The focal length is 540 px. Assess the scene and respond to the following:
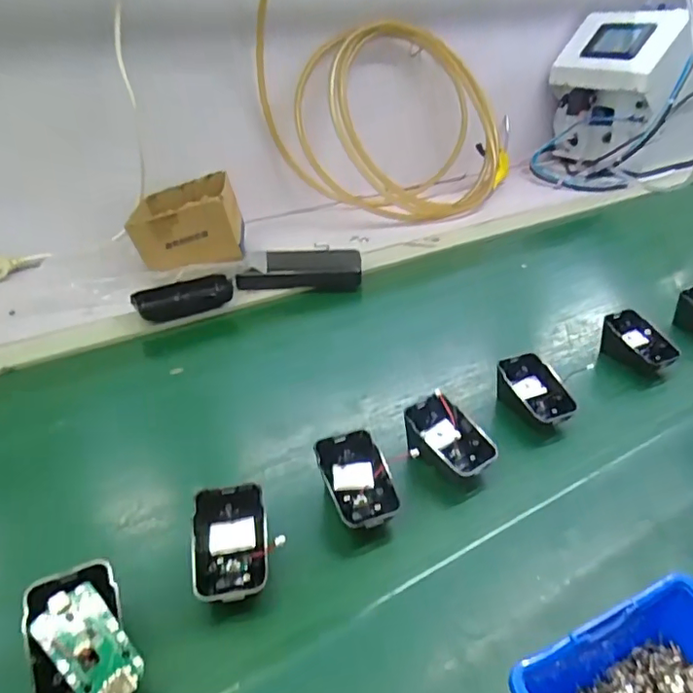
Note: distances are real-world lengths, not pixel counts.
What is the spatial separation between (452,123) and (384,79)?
0.235 metres

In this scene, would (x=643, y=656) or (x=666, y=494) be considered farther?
(x=666, y=494)

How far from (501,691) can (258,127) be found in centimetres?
104.2

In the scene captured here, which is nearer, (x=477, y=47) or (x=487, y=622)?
(x=487, y=622)

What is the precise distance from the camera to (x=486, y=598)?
0.330 m

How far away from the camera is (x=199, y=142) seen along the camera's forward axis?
1.068m

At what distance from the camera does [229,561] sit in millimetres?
337

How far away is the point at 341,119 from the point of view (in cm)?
96.6

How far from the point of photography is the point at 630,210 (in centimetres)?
93.3

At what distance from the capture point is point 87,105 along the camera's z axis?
36.75 inches

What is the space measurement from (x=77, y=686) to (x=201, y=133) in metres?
0.979

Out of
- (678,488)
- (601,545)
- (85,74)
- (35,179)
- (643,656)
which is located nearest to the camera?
(643,656)

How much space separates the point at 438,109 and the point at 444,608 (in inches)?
38.34

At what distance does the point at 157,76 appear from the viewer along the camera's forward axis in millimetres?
876

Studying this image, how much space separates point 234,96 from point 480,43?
1.521 ft

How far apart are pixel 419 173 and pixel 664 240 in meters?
0.527

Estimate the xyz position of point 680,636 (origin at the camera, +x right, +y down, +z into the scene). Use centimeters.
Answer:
(16.5, 14.3, 26.9)

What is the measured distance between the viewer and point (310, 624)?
0.316m

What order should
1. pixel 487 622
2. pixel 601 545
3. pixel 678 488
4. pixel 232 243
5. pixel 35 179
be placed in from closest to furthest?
pixel 487 622, pixel 601 545, pixel 678 488, pixel 232 243, pixel 35 179

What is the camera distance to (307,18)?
0.756m

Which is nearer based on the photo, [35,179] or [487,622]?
[487,622]

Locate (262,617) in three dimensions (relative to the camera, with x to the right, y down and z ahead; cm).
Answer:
(-4.9, 15.9, 32.0)

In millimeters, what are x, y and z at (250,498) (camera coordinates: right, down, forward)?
(-62, 99, 354)
